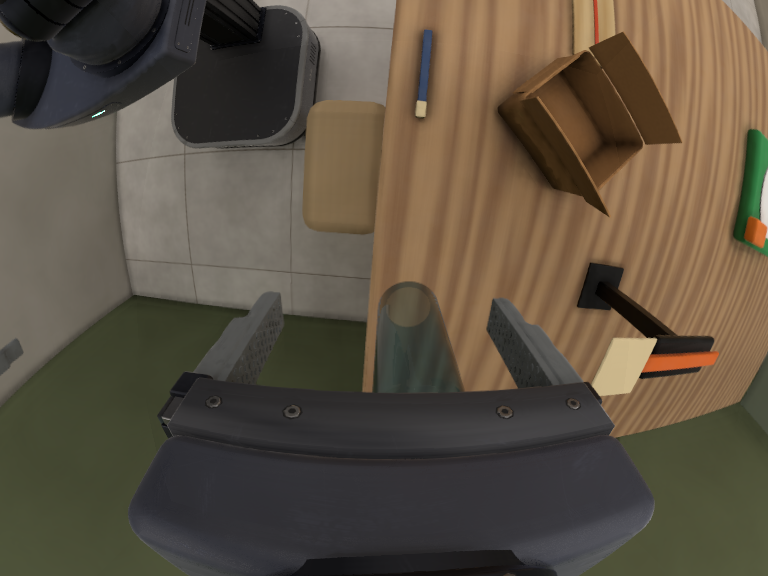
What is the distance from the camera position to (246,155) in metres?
1.08

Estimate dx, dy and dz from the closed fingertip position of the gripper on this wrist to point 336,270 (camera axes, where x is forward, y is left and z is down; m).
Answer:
(1.101, 0.194, -0.083)

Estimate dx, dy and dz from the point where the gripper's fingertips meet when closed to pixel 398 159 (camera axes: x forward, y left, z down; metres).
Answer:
(0.264, -0.019, -0.197)

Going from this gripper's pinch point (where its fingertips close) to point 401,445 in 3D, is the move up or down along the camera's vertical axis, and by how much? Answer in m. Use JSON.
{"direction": "down", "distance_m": 0.020}

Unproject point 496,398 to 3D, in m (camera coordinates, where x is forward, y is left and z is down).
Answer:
(0.073, -0.028, 0.028)

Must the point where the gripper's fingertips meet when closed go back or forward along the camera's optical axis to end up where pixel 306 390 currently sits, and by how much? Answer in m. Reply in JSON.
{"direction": "back", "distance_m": 0.089}

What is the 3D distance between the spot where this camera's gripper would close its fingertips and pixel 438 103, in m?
0.37

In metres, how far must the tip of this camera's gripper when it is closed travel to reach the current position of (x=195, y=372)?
0.10

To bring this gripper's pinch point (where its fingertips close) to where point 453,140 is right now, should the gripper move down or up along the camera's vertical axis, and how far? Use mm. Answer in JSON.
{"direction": "up", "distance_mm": 226}

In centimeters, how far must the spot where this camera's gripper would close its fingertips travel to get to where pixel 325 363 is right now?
95.6

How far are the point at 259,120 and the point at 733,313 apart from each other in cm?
157.4

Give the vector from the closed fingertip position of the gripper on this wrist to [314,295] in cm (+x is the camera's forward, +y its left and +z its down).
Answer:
(114.7, 29.6, 1.9)

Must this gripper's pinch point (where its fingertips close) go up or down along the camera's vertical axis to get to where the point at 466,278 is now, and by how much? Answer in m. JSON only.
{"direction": "up", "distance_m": 0.028}

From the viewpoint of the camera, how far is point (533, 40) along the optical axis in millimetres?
339

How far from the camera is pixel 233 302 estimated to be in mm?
1332

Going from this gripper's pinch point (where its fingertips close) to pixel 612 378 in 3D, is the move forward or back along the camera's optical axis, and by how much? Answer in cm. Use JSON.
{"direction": "forward", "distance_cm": 10.2}

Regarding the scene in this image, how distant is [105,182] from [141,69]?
128.6cm

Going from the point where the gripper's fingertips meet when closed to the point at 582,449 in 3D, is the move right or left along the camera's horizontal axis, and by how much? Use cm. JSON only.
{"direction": "right", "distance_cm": 4.3}

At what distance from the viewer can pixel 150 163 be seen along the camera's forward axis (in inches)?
41.97

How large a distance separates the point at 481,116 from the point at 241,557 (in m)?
0.49
